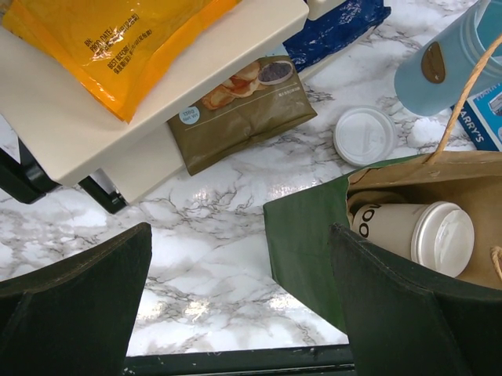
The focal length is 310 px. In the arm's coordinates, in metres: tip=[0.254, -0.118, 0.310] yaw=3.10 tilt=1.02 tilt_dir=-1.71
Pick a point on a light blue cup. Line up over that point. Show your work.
Light blue cup: at (426, 93)
Going straight down, the gripper lands at: (214, 233)
Error right in the picture ≈ 0.313 m
Error up in the picture ≈ 0.209 m
Picture right, in the arm's axes = (cos(yaw), sin(yaw)) = (cos(3.10), sin(3.10)) = (-0.999, 0.042)
Picture up, in the arm's axes = (-sin(yaw), cos(yaw)) = (-0.042, -0.999)
Move = error right × picture right + error up × picture up = 0.313 × (-0.999, 0.042) + 0.209 × (-0.042, -0.999) = (-0.321, -0.196) m
Goal = tip + move = (0.254, -0.118) + (-0.321, -0.196) = (-0.067, -0.314) m
Length of the move = √((-0.321)² + (-0.196)²) = 0.376 m
Lined up to begin with (within 0.02 m)? 0.376 ≥ 0.02, so no
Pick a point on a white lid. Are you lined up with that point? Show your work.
White lid: at (365, 135)
Going straight down, the gripper lands at: (214, 233)
Error right in the picture ≈ 0.226 m
Error up in the picture ≈ 0.149 m
Picture right, in the arm's axes = (cos(yaw), sin(yaw)) = (cos(3.10), sin(3.10)) = (-0.999, 0.042)
Picture up, in the arm's axes = (-sin(yaw), cos(yaw)) = (-0.042, -0.999)
Move = error right × picture right + error up × picture up = 0.226 × (-0.999, 0.042) + 0.149 × (-0.042, -0.999) = (-0.232, -0.139) m
Goal = tip + move = (0.254, -0.118) + (-0.232, -0.139) = (0.022, -0.257) m
Length of the move = √((-0.232)² + (-0.139)²) = 0.270 m
Lined up (within 0.02 m)? 0.270 ≥ 0.02, so no
